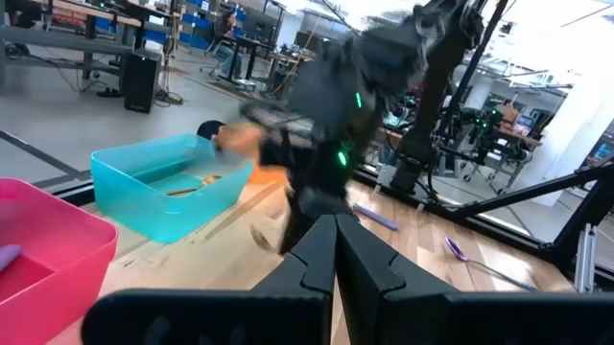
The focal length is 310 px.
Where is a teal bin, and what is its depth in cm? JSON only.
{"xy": [141, 171], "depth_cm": 42.4}
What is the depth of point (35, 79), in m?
3.173
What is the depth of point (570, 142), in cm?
431.0
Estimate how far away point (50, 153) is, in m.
2.051
